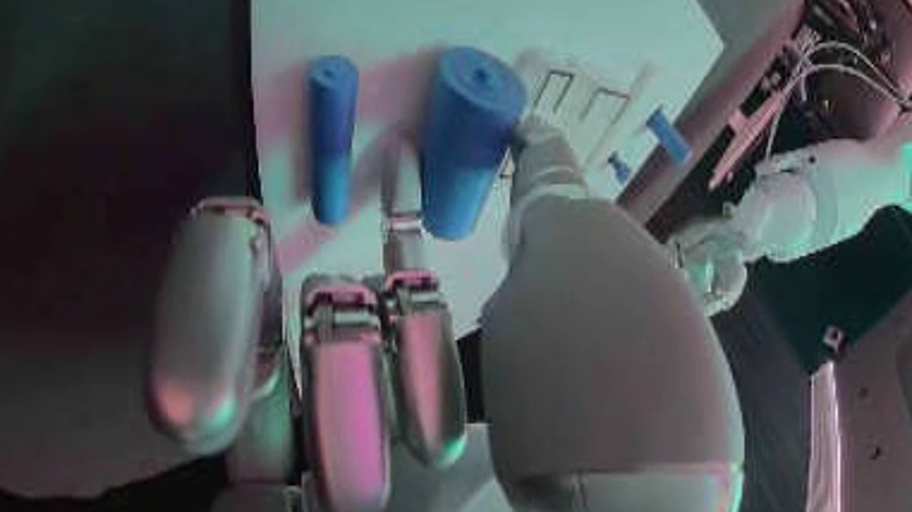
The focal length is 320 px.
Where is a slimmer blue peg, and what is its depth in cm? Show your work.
Position in the image: (331, 137)
Edge pixels: (332, 56), (332, 226)
Span in pixels = 226 − 56 = 170 px
True span ≈ 4.8 cm
Depth = focal length × true span ÷ span in pixels = 320 × 4.8 ÷ 170 = 9.0 cm
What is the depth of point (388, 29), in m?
0.093
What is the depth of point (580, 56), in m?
0.152
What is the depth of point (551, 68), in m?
0.129
